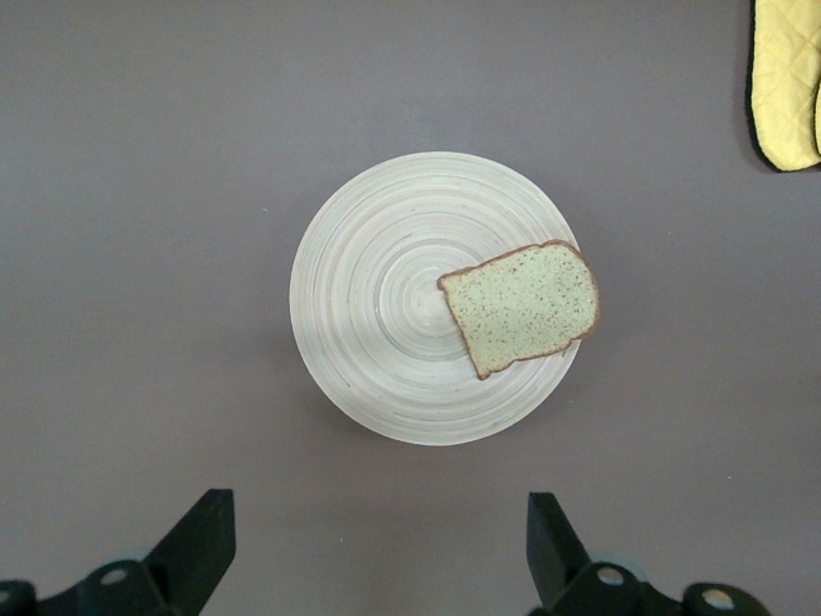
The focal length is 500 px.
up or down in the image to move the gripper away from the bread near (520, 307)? down
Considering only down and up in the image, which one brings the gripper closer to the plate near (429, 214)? up
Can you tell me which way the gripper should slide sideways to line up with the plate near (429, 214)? right
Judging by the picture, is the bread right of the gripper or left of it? right
